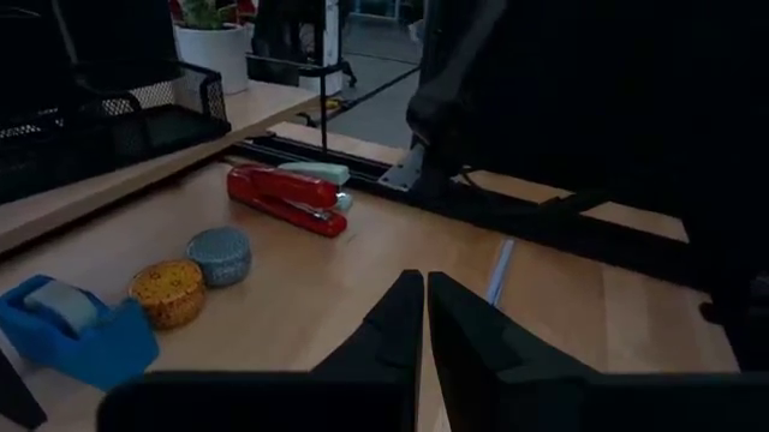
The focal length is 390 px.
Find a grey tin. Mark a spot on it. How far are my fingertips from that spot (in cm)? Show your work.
Where the fingertips would meet: at (423, 287), depth ≈ 11.0 cm
Grey tin: at (219, 255), depth ≈ 39.4 cm
Ahead = object depth - fingertip depth = 39.4 - 11.0 = 28.4 cm
Right of the fingertips ≈ -18.1 cm
Down from the fingertips ≈ 1.7 cm
Distance = √(ahead² + right² + down²) = √(28.4² + (-18.1)² + 1.7²) = 33.7 cm
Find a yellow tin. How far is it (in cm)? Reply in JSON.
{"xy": [170, 292], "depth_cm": 34.6}
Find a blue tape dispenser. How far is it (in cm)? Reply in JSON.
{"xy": [72, 330], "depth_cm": 29.3}
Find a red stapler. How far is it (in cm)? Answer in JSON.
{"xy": [290, 198], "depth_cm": 51.1}
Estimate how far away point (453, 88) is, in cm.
48.1
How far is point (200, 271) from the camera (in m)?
0.371
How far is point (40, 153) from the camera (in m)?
0.314
